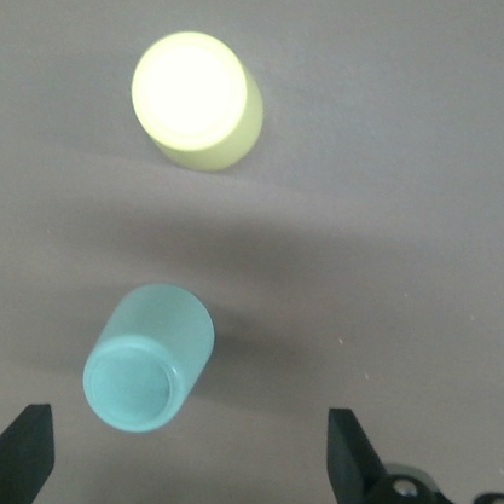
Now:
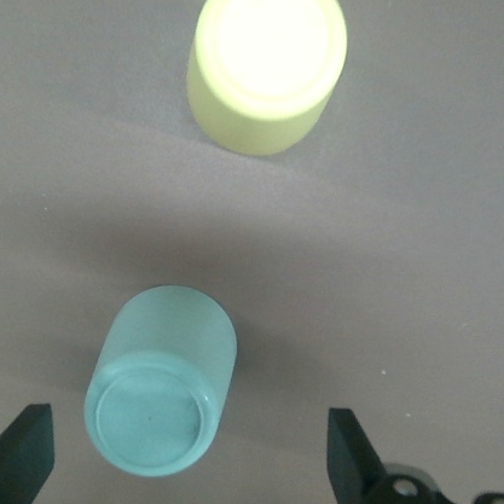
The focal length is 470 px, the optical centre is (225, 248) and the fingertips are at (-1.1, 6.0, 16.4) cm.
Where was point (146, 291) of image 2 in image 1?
[136, 290]
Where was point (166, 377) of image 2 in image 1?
[142, 355]
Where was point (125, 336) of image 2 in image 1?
[114, 325]
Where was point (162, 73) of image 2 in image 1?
[126, 112]
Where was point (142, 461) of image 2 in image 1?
[127, 419]
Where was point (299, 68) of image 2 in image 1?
[212, 108]
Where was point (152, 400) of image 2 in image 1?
[132, 372]
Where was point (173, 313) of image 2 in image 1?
[152, 305]
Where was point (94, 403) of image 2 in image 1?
[89, 377]
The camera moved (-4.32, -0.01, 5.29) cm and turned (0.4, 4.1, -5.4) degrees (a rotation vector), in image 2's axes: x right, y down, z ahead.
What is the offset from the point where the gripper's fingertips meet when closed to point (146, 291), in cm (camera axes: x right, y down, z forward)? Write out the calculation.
Same point in image 1: (136, 290)
Lens distortion: small
Corrected for the turn = (136, 290) rotated by (-0.4, -4.1, 5.4) degrees = (97, 284)
Parallax in x = 97 - 146 = -49 px
Pixels from centre = 97 - 225 = -128 px
Depth = (focal length × move right - pixels from centre × move ahead) / parallax = (470 × (-4.32) - (-128) × 5.29) / (-49) = (-2030.4 - (-677.12)) / (-49) = -1353.28 / (-49) = 27.6 cm
Right of the camera = (x - centre x) × depth / focal length = (146 - 225) × 27.6 / 470 = -4.6 cm
Down from the camera = (y - centre y) × depth / focal length = (291 - 248) × 27.6 / 470 = 2.5 cm
Offset = (right, down, depth) - fingertips = (-4.6, 2.5, 27.6) - (-1.1, 6.0, 16.4) = (-3.5, -3.5, 11.2) cm
If I closed now, would that point be between the fingertips? no
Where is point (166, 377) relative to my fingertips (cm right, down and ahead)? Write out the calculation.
Same point in image 1: (142, 355)
Lens distortion: small
Corrected for the turn = (142, 355) rotated by (-0.4, -4.1, 5.4) degrees = (97, 350)
Parallax in x = 97 - 166 = -69 px
Pixels from centre = 97 - 225 = -128 px
Depth = (focal length × move right - pixels from centre × move ahead) / parallax = (470 × (-4.32) - (-128) × 5.29) / (-69) = (-2030.4 - (-677.12)) / (-69) = -1353.28 / (-69) = 19.6 cm
Right of the camera = (x - centre x) × depth / focal length = (166 - 225) × 19.6 / 470 = -2.5 cm
Down from the camera = (y - centre y) × depth / focal length = (377 - 248) × 19.6 / 470 = 5.4 cm
Offset = (right, down, depth) - fingertips = (-2.5, 5.4, 19.6) - (-1.1, 6.0, 16.4) = (-1.4, -0.6, 3.2) cm
If I closed now, would that point be between the fingertips? no
